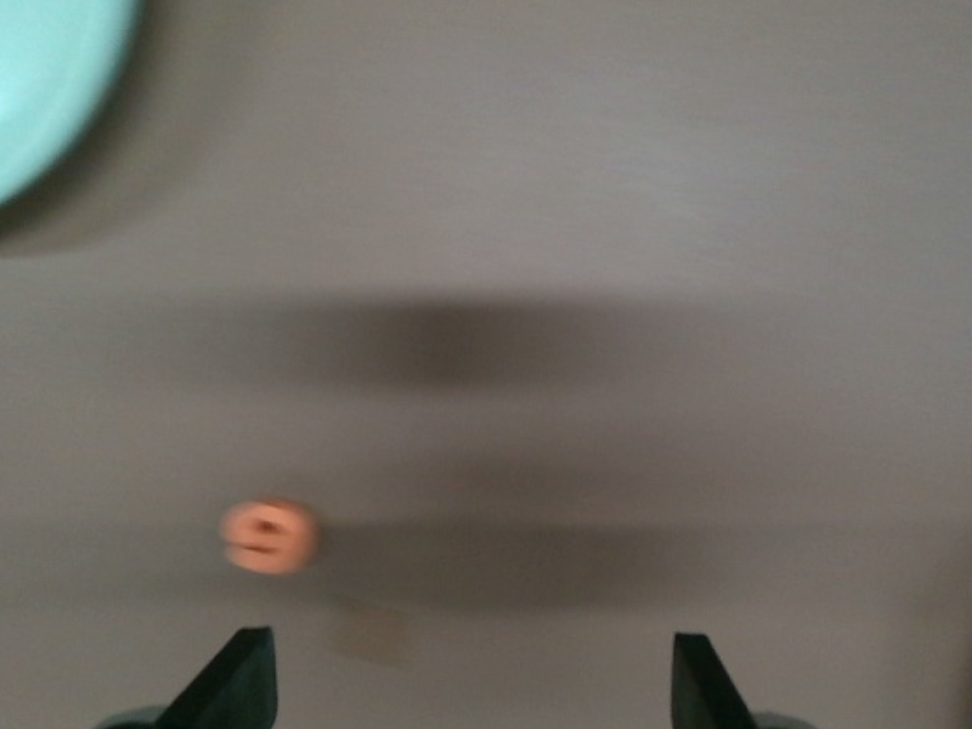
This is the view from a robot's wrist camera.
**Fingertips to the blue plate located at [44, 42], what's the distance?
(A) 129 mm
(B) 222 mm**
B

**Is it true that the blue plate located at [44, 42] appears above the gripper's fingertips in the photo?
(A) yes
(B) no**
A

